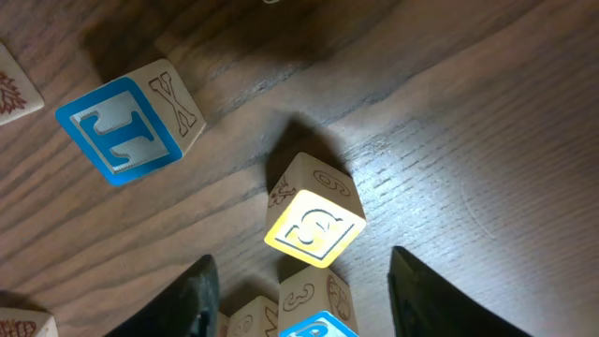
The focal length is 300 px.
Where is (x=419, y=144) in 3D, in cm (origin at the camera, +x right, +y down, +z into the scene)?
(5.4, -1.0, 13.2)

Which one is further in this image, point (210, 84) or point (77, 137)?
point (210, 84)

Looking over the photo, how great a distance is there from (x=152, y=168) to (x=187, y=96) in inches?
1.28

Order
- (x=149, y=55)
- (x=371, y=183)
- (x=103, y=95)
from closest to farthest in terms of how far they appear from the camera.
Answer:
(x=103, y=95) < (x=149, y=55) < (x=371, y=183)

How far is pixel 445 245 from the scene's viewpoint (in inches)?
6.28

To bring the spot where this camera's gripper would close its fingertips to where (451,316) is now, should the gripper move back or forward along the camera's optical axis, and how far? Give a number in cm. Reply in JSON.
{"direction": "back", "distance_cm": 3.7}

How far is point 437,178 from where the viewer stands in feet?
0.46

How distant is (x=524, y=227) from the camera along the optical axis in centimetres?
15.4

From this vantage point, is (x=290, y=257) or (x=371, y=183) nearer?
(x=371, y=183)

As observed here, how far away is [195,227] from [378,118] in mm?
103

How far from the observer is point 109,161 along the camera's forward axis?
0.331 feet

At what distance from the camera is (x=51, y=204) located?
0.15 metres

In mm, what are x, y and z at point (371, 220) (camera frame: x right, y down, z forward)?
(37, 27, 152)

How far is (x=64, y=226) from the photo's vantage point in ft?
0.50

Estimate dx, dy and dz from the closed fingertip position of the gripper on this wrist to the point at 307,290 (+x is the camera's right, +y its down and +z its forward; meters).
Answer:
(0.006, 0.028, 0.060)

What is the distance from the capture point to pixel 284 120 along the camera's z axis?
4.98 inches

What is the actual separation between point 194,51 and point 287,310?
0.13 meters

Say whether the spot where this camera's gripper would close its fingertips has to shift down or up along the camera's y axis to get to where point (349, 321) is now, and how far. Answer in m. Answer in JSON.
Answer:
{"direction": "down", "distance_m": 0.042}

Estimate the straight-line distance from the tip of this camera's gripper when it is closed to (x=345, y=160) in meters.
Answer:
0.06

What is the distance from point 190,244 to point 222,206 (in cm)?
3.1

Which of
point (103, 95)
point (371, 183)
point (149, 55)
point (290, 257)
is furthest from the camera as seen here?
point (290, 257)

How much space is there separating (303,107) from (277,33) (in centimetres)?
3.0

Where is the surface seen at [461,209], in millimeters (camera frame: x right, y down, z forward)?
(81, 21, 148)

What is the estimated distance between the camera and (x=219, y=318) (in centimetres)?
18.2

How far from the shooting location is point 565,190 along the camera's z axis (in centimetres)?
14.3

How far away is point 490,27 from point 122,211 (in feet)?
0.58
